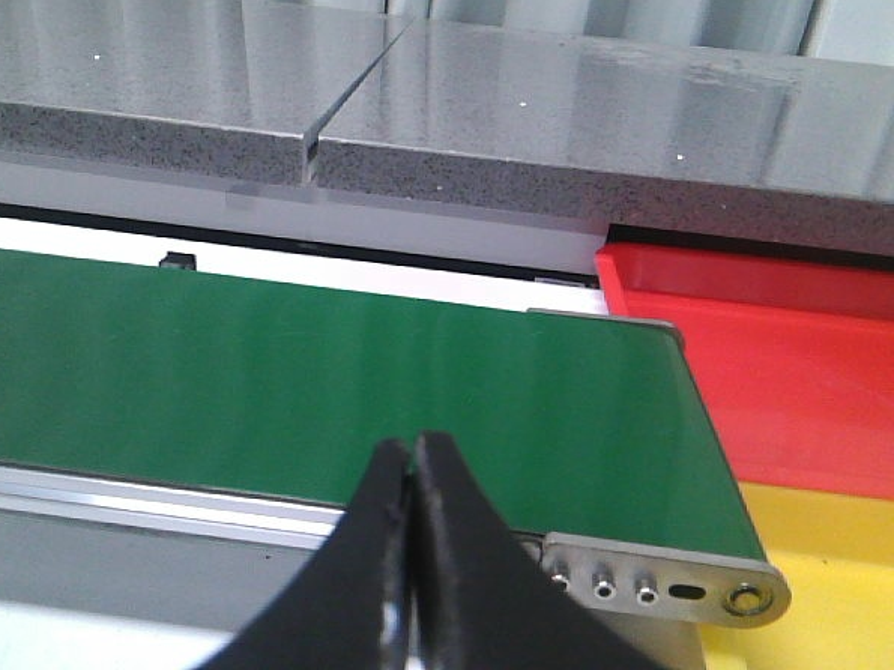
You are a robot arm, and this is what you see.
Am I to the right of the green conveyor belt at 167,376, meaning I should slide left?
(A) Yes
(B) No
A
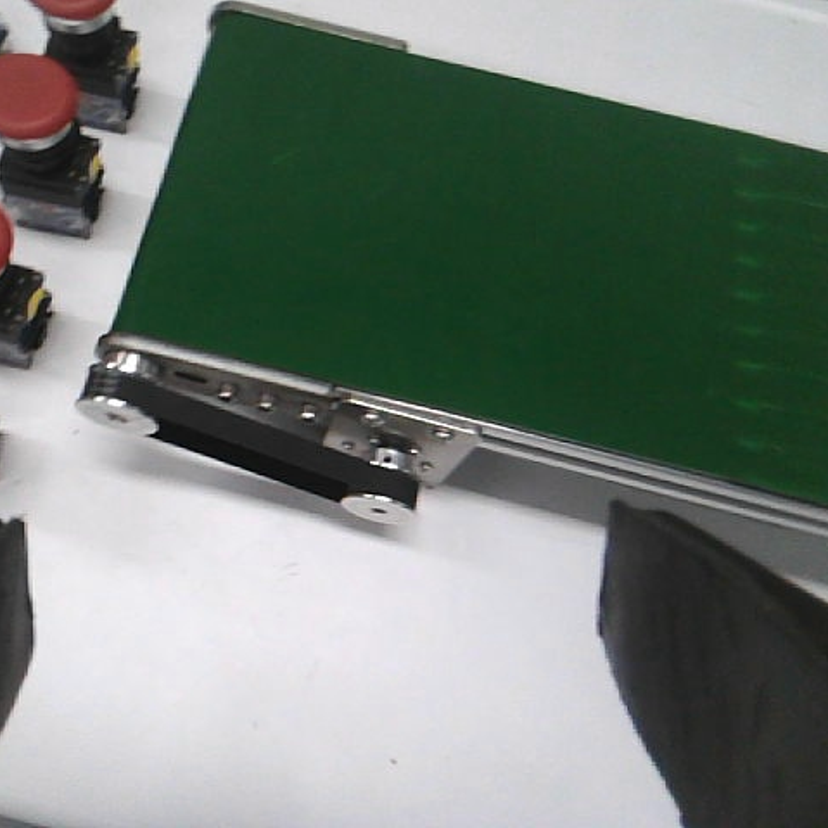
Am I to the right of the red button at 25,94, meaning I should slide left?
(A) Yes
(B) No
A
